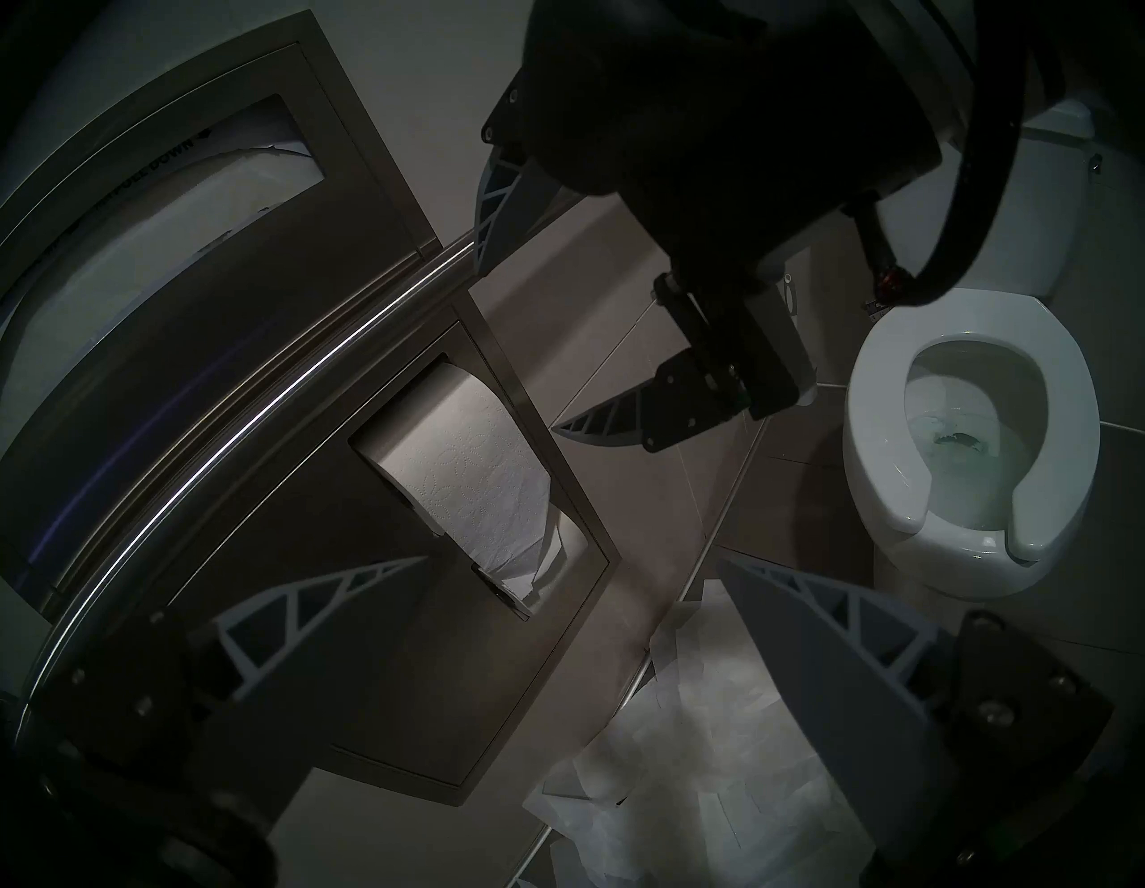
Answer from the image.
Horizontally in the image, is the toilet seat cover at x=872, y=417 on the left or the right of the toilet paper roll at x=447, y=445? -> right
With fingers that open to 0.087 m, is the toilet paper roll narrow enough for the gripper to close around it? -> no
